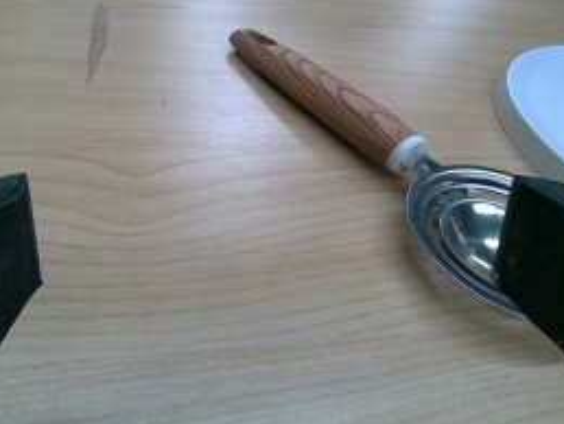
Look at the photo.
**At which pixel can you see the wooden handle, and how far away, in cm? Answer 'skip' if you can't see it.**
(326, 97), 21cm

